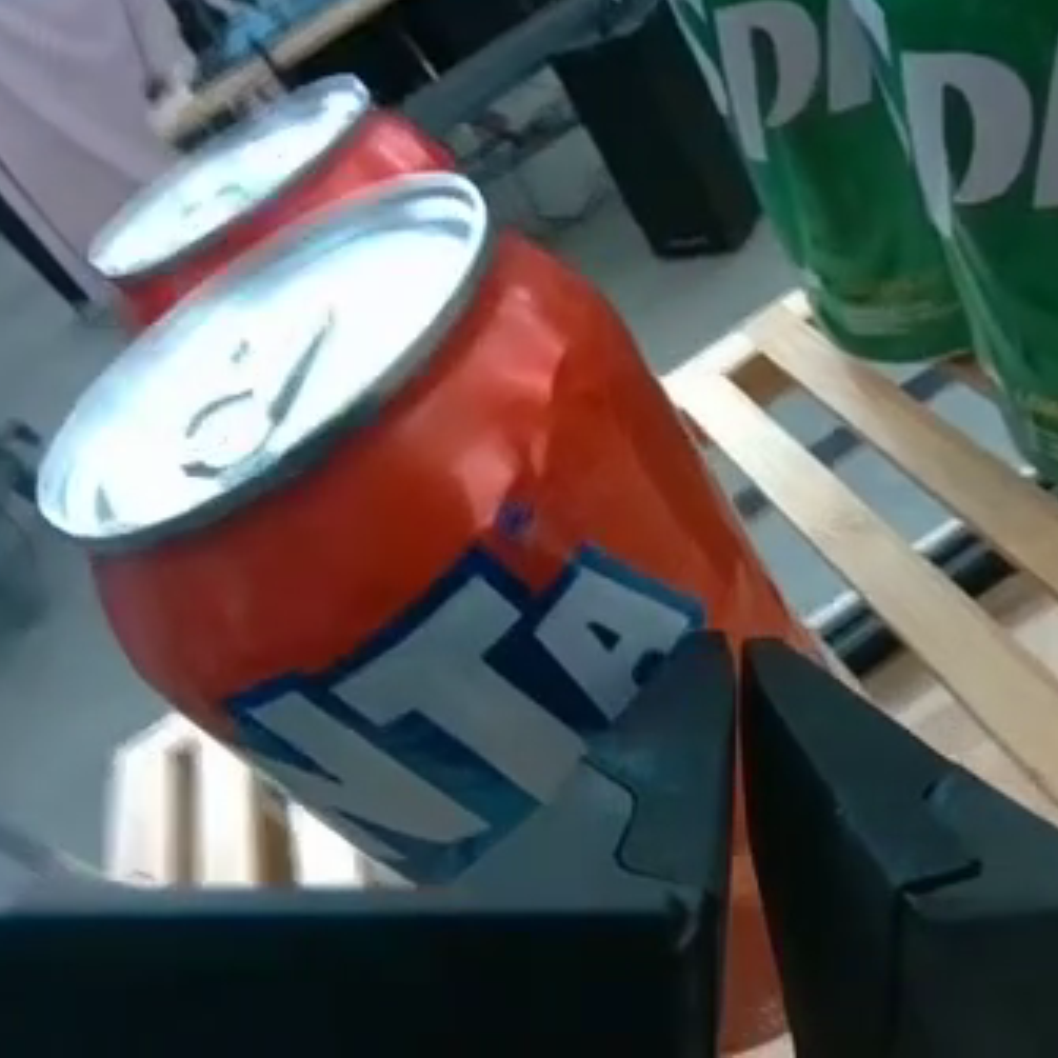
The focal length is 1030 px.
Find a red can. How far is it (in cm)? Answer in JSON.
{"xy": [390, 503], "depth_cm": 9.9}
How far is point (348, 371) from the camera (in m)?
0.102
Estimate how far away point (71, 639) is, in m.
2.593
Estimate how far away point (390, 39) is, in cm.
258.2
